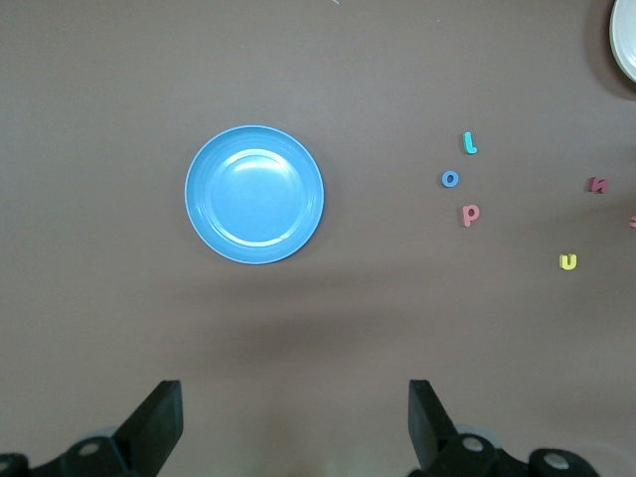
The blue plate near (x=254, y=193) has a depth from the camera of 565 mm.
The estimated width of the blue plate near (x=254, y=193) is 196 mm.
